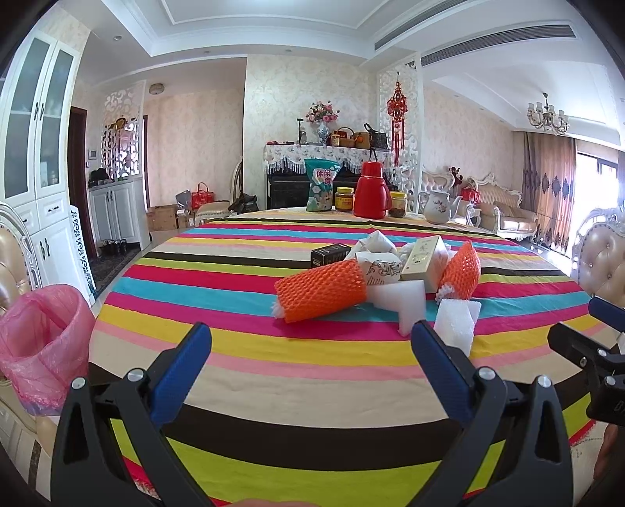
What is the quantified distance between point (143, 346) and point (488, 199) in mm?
4778

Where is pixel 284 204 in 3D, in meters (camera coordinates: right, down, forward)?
(-0.282, -0.541, 2.481)

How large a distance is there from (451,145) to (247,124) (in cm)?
313.0

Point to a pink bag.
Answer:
(42,343)

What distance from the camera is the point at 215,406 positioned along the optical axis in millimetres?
179

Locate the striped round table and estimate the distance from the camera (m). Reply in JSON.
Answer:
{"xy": [273, 390], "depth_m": 0.207}

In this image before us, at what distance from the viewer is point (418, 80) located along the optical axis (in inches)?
75.50

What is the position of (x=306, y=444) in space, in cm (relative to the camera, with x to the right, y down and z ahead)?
(-0.4, 15.3, 15.2)

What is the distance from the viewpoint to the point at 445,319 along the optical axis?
0.246 metres

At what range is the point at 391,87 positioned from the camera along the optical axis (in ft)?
7.729

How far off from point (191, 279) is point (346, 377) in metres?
0.339

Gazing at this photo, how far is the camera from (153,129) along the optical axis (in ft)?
10.215

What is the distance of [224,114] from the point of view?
3.352 meters

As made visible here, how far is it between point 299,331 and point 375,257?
0.155 m

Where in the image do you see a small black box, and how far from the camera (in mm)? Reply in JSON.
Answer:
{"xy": [330, 254], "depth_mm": 463}

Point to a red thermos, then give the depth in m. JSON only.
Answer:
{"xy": [371, 191], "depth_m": 0.902}

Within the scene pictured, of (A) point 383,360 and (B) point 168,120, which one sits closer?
(A) point 383,360

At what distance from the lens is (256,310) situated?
1.113 ft

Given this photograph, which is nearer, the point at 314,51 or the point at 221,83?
the point at 314,51

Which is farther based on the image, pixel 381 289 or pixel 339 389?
pixel 381 289

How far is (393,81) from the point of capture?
2275 mm

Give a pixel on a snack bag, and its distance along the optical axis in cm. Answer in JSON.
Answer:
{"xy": [320, 191], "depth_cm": 98.9}

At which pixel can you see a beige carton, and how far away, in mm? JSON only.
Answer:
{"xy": [423, 257], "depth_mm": 375}
